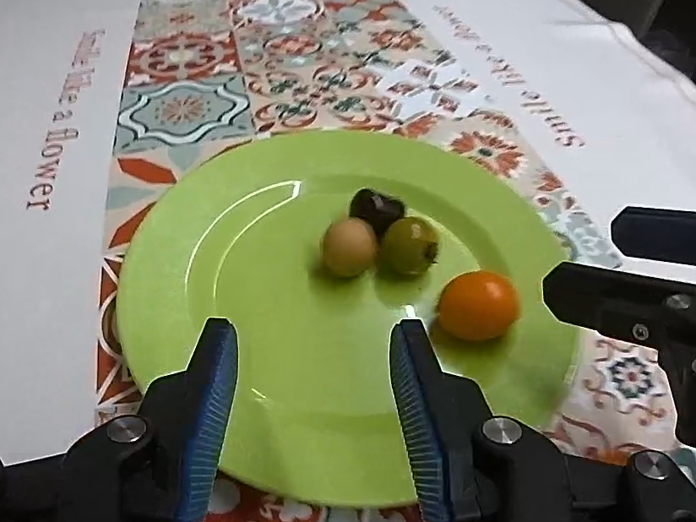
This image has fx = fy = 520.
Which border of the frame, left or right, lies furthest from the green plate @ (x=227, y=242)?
Right
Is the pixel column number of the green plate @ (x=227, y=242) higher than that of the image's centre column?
No
